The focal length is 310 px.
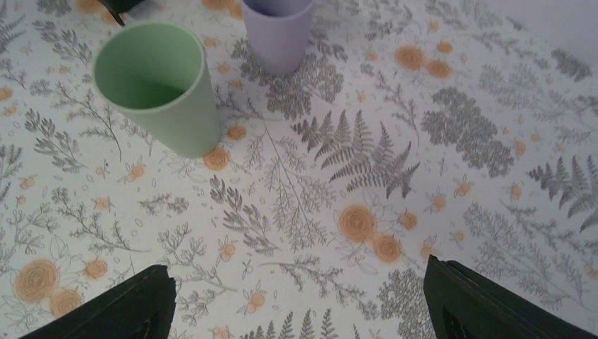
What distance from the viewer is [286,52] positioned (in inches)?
13.33

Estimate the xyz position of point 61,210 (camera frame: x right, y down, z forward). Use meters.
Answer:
(-0.255, 0.044, 0.325)

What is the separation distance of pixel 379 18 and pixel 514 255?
1.133 feet

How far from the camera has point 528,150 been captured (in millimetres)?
370

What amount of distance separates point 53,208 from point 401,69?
443 millimetres

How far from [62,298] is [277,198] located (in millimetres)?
234

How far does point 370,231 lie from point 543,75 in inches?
12.94

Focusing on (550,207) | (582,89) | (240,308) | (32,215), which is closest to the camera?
(240,308)

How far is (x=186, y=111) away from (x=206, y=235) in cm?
14.0

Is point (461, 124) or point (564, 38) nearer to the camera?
point (461, 124)

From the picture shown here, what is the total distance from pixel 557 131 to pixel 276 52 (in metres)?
0.36

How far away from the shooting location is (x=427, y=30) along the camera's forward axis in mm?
427

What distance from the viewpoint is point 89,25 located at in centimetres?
40.7

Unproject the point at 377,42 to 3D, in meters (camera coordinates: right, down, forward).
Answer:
(0.107, -0.173, 0.416)

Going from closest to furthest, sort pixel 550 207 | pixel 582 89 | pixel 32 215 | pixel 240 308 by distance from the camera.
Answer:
pixel 240 308 → pixel 32 215 → pixel 550 207 → pixel 582 89

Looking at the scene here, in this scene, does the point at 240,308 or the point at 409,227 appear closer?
the point at 240,308

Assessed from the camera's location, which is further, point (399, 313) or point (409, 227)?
point (409, 227)

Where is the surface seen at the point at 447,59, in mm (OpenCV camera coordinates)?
(203, -149, 412)

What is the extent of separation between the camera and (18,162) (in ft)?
1.12

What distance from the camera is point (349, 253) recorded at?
12.64 inches

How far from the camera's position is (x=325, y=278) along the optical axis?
1.024 ft

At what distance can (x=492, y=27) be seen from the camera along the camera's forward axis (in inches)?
17.08

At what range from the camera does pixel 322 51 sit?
40.8cm
